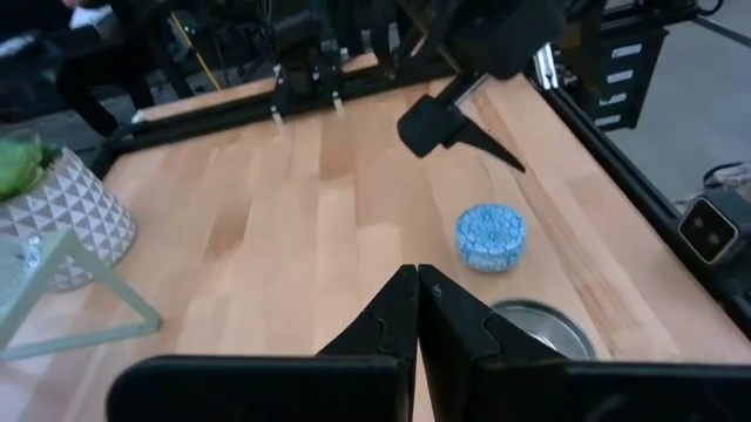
Q: Could a parallel gripper set to 10 centimeters close around the blue holder?
Options: Yes | No
A: Yes
Q: Estimate the camera's range to the blue holder.
Options: 35.0 centimeters | 23.3 centimeters
A: 35.0 centimeters
